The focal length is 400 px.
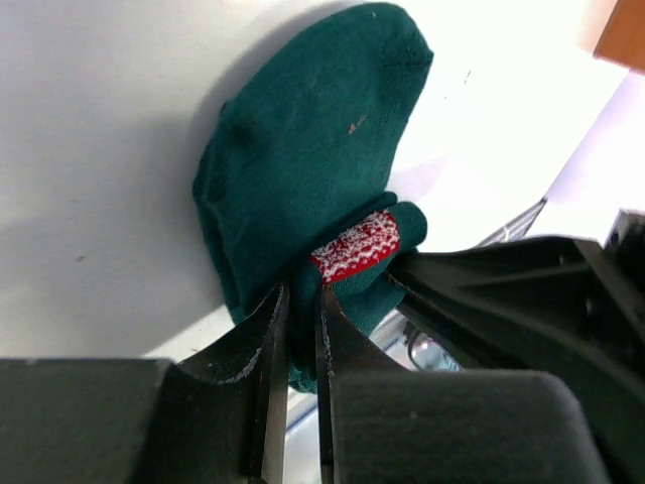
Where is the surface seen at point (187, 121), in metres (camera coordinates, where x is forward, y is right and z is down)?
(0.092, -0.031, -0.029)

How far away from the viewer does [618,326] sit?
121mm

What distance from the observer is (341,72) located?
0.346ft

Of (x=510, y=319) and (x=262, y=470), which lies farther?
(x=510, y=319)

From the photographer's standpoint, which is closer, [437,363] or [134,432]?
[134,432]

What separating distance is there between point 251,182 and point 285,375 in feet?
0.191

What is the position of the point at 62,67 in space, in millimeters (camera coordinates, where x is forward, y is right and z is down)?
(68, -45, -31)

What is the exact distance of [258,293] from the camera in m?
0.139

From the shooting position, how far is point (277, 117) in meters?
0.099

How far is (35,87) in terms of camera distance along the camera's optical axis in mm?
67

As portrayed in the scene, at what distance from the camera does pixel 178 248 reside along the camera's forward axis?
0.376 ft

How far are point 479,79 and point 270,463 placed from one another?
0.620 feet

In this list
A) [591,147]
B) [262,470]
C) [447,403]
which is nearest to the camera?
[447,403]

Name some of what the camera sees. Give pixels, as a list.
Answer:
- red-and-white band [354, 246]

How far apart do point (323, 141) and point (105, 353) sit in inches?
3.60

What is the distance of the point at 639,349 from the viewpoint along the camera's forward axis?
0.367 feet

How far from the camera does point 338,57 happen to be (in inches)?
4.01

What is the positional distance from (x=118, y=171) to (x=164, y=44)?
0.095 ft
